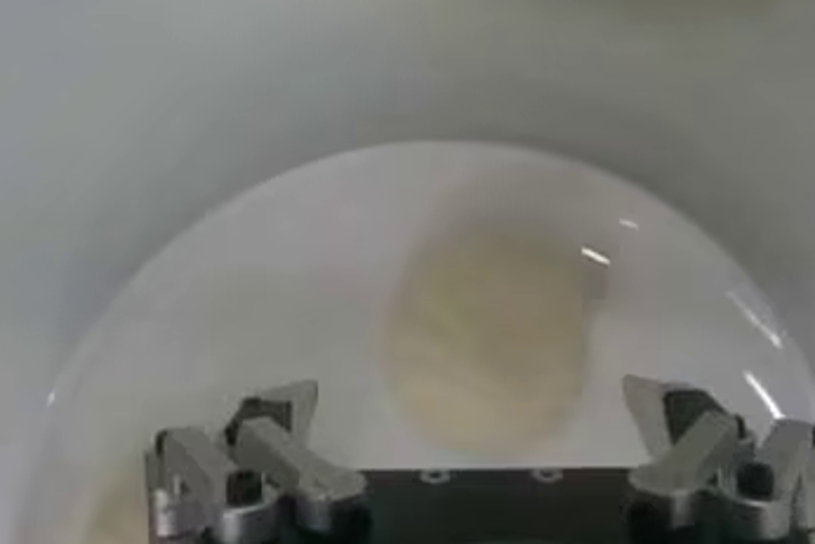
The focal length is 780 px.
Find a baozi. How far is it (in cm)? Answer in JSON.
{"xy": [486, 335], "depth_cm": 30.1}
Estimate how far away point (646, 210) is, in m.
0.29
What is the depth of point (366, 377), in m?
0.30
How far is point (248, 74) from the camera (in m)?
0.30
